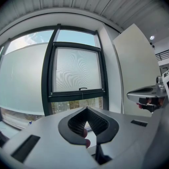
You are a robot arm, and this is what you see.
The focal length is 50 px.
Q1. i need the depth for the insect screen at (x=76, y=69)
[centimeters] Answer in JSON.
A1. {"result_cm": 76}

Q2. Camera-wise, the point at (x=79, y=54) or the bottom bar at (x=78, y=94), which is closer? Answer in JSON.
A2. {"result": "bottom bar at (x=78, y=94)"}

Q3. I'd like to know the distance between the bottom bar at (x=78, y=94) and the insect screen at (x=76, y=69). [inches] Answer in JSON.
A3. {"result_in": 16}

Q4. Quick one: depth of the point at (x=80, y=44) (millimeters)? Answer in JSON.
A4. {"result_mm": 720}

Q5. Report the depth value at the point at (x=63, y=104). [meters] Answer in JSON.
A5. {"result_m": 0.69}

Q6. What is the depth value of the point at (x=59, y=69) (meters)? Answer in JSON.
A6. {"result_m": 0.69}

